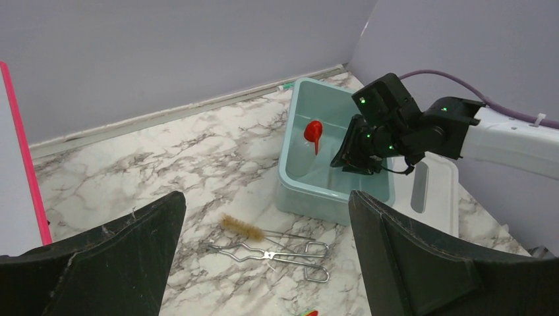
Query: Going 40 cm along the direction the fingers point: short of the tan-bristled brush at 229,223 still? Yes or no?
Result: No
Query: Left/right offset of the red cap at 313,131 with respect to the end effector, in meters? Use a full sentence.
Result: The side offset from the fingertips to the red cap at 313,131 works out to 0.071 m to the right.
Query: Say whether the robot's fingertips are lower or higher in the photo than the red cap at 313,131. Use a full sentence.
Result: The robot's fingertips are lower in the photo.
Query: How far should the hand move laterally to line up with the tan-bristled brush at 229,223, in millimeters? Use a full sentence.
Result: Taken left-right from the claw, the tan-bristled brush at 229,223 is located 89 mm to the left.
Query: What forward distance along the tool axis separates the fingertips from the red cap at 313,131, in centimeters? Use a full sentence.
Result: Along the gripper's pointing direction, the red cap at 313,131 lies ahead of the fingertips by 32.0 cm.
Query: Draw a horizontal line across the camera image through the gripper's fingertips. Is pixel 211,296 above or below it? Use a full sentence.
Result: Pixel 211,296 appears below the gripper's fingertips in the camera image.
